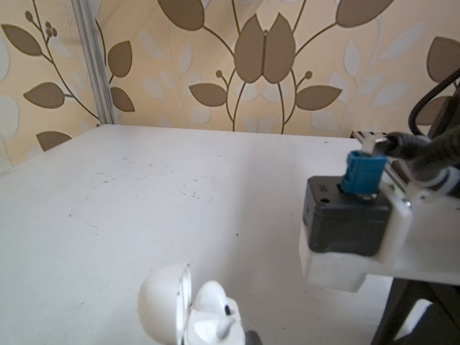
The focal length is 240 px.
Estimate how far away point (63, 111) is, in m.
0.614
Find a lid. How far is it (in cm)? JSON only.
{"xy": [164, 298], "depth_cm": 8.0}
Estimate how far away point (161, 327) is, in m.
0.079
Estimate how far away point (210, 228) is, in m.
0.309
